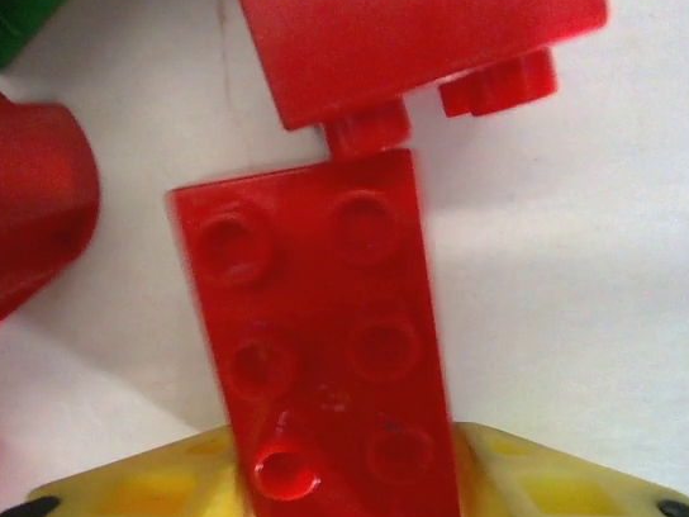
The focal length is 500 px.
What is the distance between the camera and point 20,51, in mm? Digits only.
76
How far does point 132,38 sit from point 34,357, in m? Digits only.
0.058
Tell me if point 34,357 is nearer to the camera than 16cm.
yep
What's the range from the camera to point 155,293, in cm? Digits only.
8.6
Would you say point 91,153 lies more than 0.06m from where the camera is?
yep
